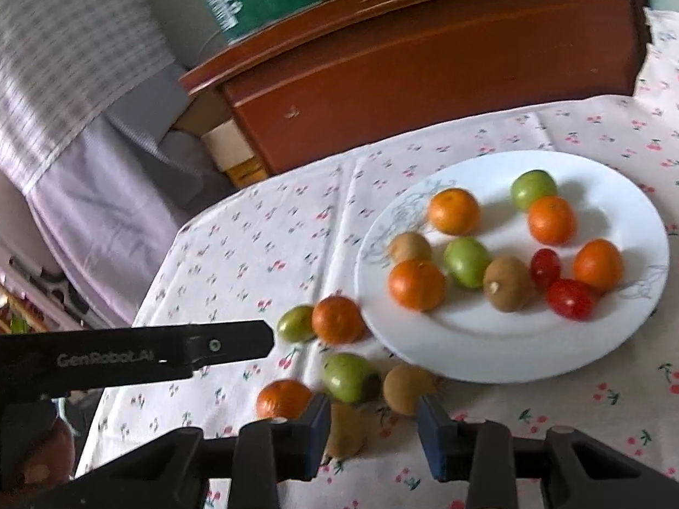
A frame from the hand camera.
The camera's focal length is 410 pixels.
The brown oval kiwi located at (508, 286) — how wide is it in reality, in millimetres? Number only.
28
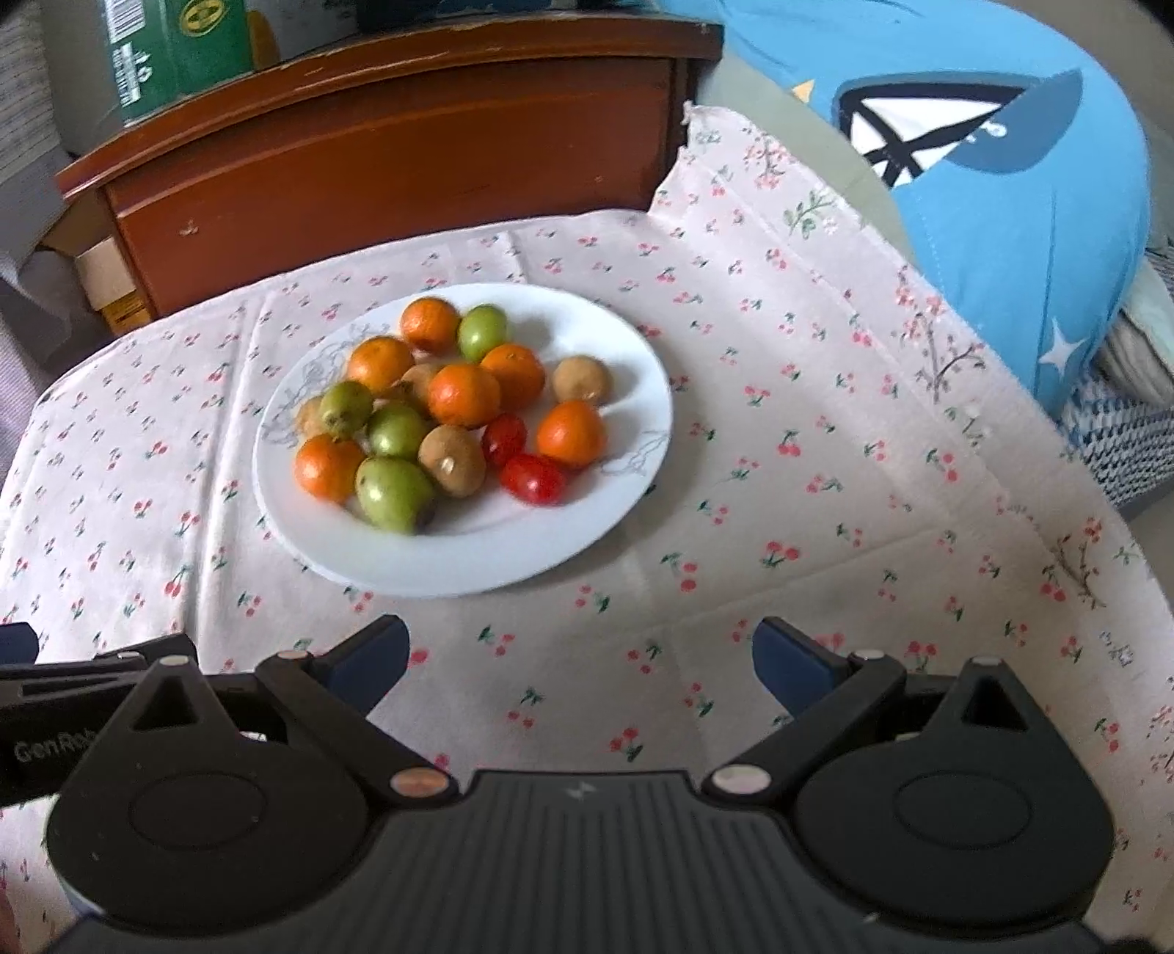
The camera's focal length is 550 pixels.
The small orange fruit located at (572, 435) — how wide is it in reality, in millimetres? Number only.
29
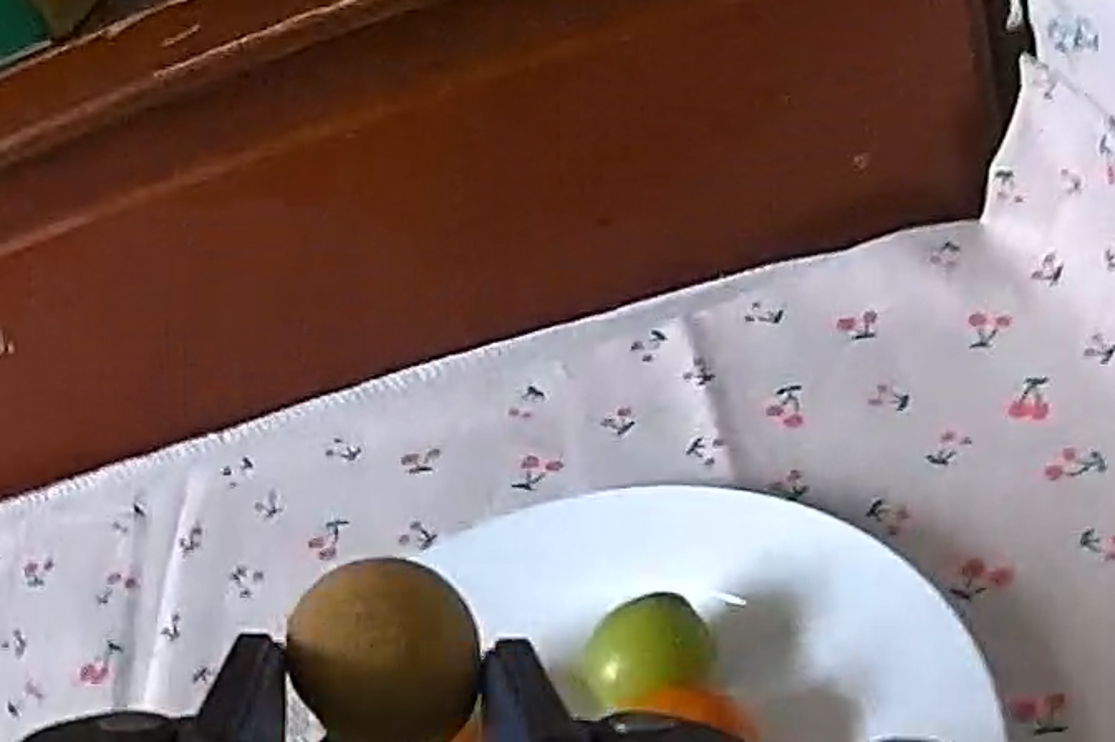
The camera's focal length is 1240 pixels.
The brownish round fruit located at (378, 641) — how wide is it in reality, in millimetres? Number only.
22
